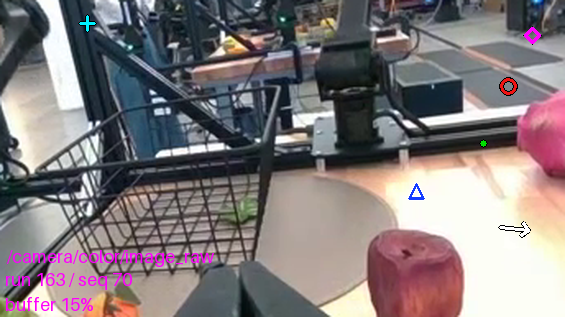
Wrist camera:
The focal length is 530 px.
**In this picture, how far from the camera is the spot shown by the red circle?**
around 3.995m

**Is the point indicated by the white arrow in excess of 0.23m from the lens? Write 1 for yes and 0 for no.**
1

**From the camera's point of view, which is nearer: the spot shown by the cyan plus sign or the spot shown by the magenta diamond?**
the spot shown by the cyan plus sign

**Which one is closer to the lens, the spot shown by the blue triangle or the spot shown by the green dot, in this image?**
the spot shown by the blue triangle

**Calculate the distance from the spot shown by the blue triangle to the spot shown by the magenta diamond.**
around 5.581m

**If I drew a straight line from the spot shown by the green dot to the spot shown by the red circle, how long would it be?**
around 3.509m

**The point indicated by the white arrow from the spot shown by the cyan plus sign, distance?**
around 0.586m

